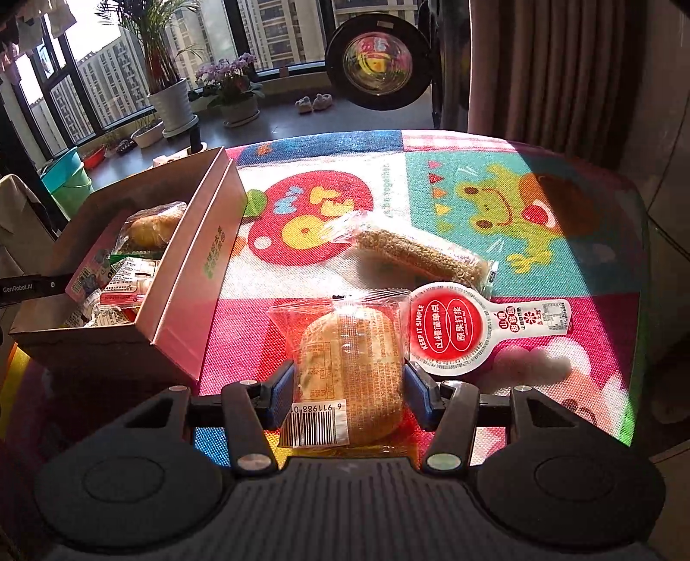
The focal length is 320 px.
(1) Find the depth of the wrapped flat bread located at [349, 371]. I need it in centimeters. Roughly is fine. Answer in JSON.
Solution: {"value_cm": 12}
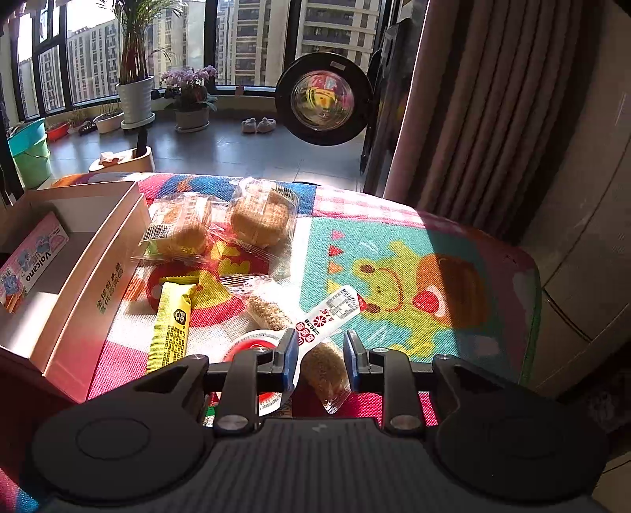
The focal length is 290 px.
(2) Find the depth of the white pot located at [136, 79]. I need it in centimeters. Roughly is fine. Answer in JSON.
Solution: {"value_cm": 164}
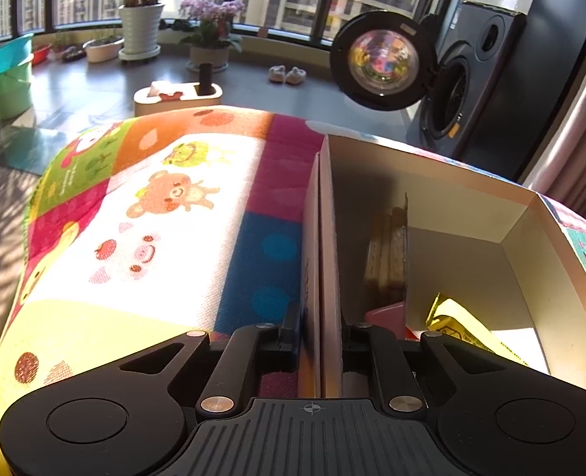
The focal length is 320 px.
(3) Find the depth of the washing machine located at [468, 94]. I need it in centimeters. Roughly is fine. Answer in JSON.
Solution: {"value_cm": 91}
